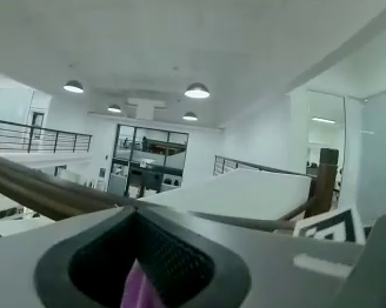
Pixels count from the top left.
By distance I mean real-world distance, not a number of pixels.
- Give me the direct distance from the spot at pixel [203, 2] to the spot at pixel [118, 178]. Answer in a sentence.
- I get 7.26 m.
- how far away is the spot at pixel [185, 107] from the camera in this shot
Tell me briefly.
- Maybe 6.79 m.
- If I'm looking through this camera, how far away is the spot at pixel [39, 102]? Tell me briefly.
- Roughly 4.25 m from the viewpoint.
